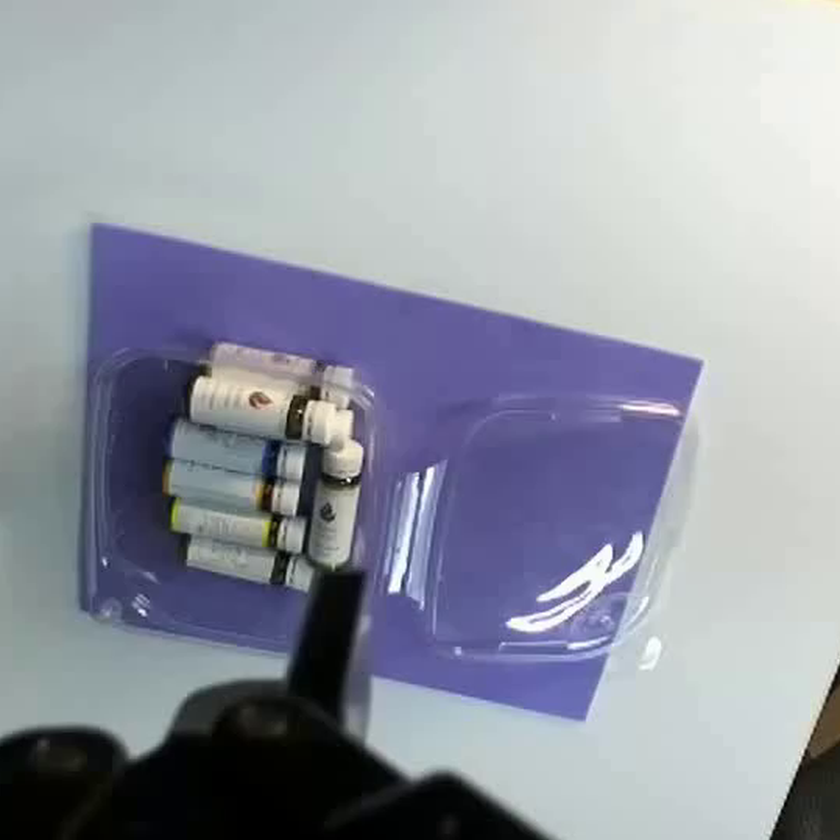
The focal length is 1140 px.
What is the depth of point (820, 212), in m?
0.557
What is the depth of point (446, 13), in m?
0.523
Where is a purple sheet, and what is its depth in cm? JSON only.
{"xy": [519, 466], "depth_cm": 64.2}
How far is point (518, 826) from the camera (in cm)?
9.4
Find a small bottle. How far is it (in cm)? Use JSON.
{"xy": [194, 482], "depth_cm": 63.4}
